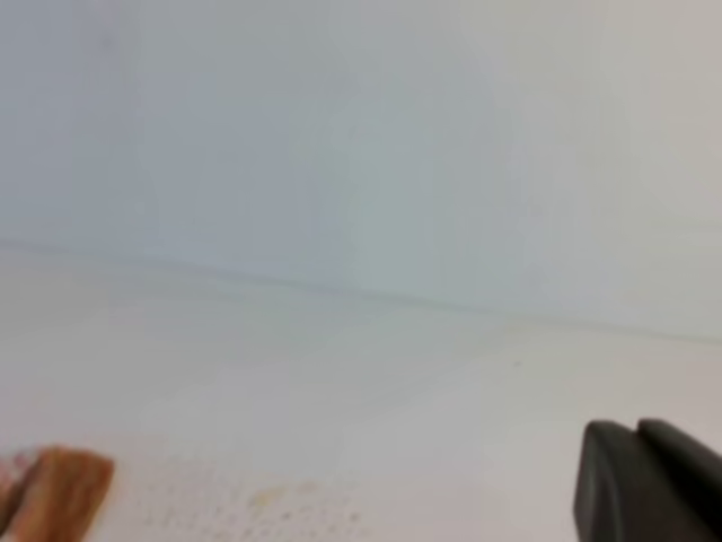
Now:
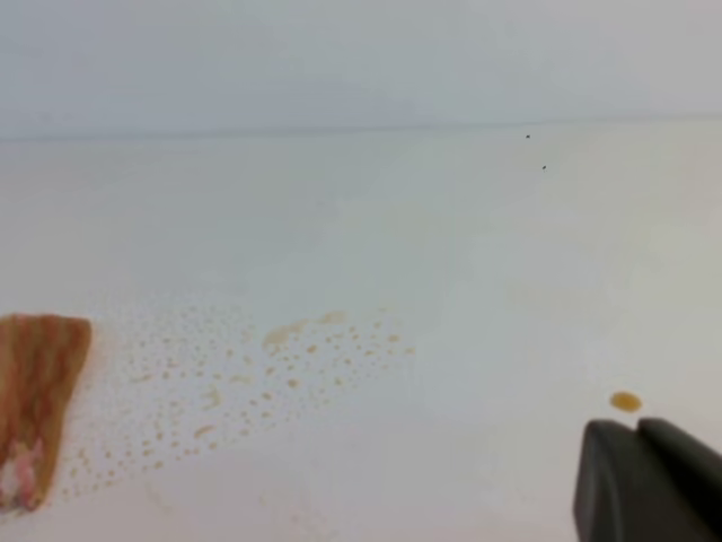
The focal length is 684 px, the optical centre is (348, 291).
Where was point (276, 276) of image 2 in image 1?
[277, 435]
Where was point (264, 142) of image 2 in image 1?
[289, 297]
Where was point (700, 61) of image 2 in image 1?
[671, 294]
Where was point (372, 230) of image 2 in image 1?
[364, 403]
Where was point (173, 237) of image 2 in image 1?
[198, 382]
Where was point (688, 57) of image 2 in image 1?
[661, 289]
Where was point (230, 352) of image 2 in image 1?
[227, 504]
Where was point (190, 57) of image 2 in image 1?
[242, 221]
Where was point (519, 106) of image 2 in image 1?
[510, 303]
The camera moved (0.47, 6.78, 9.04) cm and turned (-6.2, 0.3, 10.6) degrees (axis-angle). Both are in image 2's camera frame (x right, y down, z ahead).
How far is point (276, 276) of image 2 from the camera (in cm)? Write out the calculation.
Match in image 1: (277, 435)
Lens distortion: small
Without the rotation = (277, 435) rotated by (6.2, -0.3, -10.6) degrees = (295, 370)
Disparity in y = 370 − 276 = 94 px
Pixels from centre = 370 − 291 = 79 px
Depth = (focal length × move down − pixels from centre × move ahead) / disparity = (684 × 6.78 − 79 × 9.04) / 94 = (4637.52 − 714.16) / 94 = 3923.36 / 94 = 41.7 cm
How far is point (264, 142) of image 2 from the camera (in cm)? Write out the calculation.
Match in image 1: (289, 297)
Lens distortion: small
Without the rotation = (289, 297) rotated by (6.2, -0.3, -10.6) degrees = (280, 234)
Disparity in y = 234 − 142 = 92 px
Pixels from centre = 234 − 291 = -57 px
Depth = (focal length × move down − pixels from centre × move ahead) / disparity = (684 × 6.78 − (-57) × 9.04) / 92 = (4637.52 − (-515.28)) / 92 = 5152.8 / 92 = 56.0 cm
